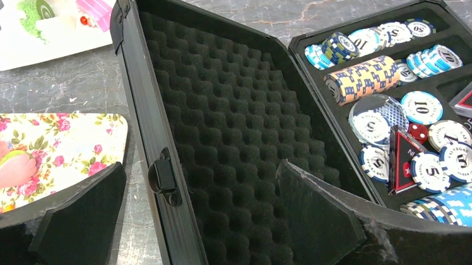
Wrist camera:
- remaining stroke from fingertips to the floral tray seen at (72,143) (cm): 14.7
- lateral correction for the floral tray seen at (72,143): left
